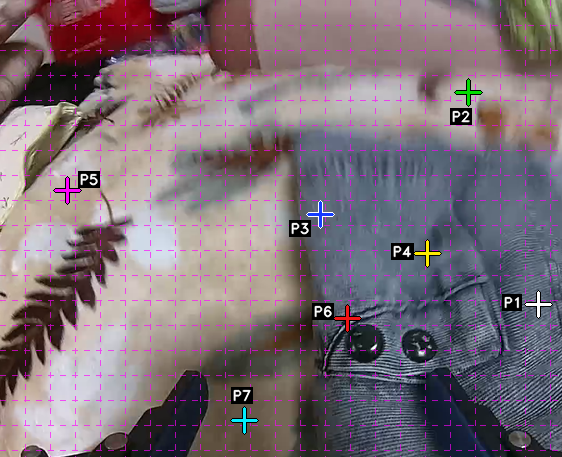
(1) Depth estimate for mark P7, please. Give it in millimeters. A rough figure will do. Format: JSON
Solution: {"result_mm": 130}
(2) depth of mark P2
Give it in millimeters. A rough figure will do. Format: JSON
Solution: {"result_mm": 376}
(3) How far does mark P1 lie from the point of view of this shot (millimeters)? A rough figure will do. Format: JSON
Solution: {"result_mm": 104}
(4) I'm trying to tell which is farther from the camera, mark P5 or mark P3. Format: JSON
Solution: {"result": "mark P5"}
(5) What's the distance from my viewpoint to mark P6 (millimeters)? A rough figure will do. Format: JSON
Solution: {"result_mm": 115}
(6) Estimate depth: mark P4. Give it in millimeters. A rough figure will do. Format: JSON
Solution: {"result_mm": 136}
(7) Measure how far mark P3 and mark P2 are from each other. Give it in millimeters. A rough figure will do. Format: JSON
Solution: {"result_mm": 372}
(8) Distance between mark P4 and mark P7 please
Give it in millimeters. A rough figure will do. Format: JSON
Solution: {"result_mm": 114}
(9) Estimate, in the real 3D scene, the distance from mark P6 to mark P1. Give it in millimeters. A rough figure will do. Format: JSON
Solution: {"result_mm": 85}
